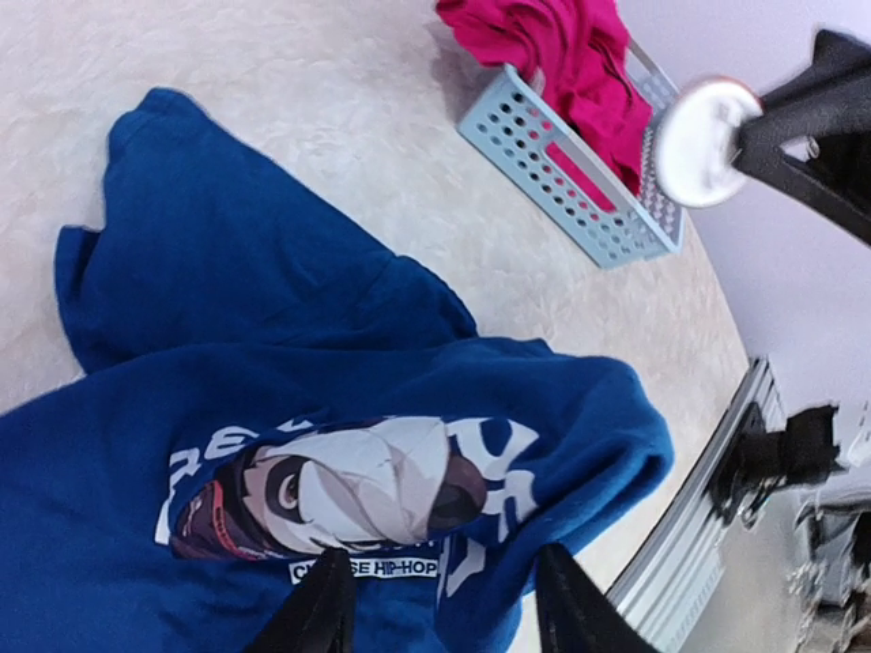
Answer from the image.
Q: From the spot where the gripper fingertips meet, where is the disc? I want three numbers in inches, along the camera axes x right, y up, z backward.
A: (2.8, 4.0, -0.7)
